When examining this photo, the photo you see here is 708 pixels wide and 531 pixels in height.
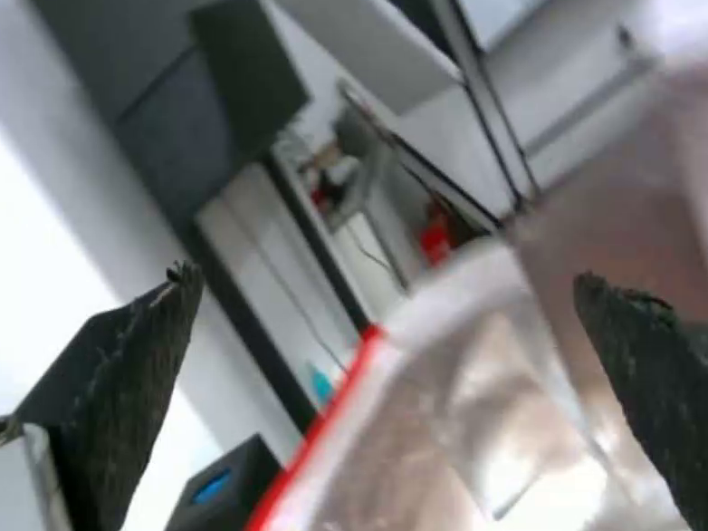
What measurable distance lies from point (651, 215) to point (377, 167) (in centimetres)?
224.0

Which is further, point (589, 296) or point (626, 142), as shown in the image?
point (626, 142)

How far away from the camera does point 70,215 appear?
2.525 ft

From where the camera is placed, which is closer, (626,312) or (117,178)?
(626,312)

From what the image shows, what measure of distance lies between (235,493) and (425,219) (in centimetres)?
228.6

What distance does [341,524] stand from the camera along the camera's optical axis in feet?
0.892

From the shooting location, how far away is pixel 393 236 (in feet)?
7.209

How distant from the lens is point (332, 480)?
27.4 cm

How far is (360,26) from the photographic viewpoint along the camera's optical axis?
5.156 feet

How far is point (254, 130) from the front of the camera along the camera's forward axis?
3.599ft

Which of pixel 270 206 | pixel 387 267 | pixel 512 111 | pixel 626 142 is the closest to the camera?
pixel 626 142

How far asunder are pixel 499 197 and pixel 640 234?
2.689m

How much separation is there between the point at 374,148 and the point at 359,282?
3.175 ft

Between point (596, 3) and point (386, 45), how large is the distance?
5.091 ft

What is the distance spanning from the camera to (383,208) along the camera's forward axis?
7.182 feet

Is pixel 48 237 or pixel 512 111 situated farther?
pixel 512 111

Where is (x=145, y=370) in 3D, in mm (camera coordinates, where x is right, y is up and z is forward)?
(-46, -17, 95)

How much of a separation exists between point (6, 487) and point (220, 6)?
4.132 ft

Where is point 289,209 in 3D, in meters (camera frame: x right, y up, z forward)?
(-0.208, 0.134, 1.411)

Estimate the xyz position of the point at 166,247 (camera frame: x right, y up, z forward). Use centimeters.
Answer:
(-40.3, 2.8, 93.5)

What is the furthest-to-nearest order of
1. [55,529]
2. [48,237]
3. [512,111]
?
[512,111] → [48,237] → [55,529]

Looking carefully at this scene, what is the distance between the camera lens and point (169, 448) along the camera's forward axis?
34.61 inches

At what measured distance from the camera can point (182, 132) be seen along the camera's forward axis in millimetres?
918
